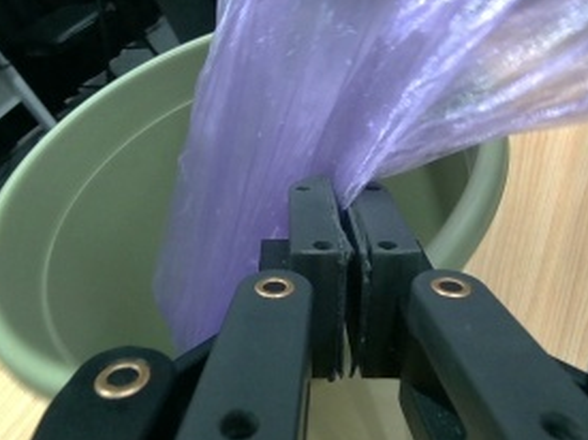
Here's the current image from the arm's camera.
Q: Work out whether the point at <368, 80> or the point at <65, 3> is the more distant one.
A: the point at <65, 3>
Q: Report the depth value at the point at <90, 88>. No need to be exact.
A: approx. 85 inches
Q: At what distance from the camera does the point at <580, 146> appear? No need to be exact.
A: approx. 15 inches
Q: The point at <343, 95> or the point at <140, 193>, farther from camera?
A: the point at <140, 193>
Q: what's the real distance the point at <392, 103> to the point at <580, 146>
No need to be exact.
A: approx. 14 inches
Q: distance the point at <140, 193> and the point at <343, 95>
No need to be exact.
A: approx. 8 inches
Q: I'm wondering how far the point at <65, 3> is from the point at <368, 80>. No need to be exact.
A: approx. 97 inches
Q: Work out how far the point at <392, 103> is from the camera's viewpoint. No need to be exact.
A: approx. 4 inches
